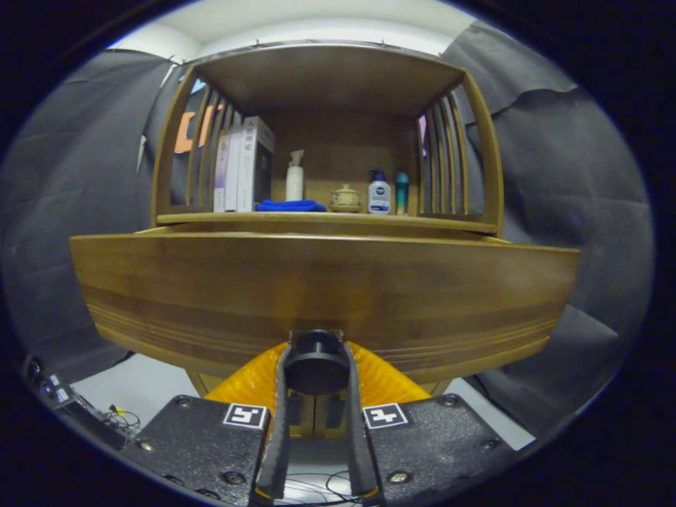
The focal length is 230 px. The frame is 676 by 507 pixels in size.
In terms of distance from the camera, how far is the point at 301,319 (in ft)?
0.425

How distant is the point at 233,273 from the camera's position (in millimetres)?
121

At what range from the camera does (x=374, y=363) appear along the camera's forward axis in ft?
0.354

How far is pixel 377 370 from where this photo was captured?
101 mm

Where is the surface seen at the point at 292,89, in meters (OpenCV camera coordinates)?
(-0.088, -0.410, 0.353)

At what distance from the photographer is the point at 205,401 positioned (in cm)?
5.7

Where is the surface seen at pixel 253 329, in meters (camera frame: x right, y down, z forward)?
(-0.053, 0.056, 0.130)

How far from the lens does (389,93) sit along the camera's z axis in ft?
1.191

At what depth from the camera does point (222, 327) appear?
12.9 cm

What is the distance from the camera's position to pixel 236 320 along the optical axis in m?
0.128

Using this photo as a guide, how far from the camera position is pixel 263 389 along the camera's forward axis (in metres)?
0.081
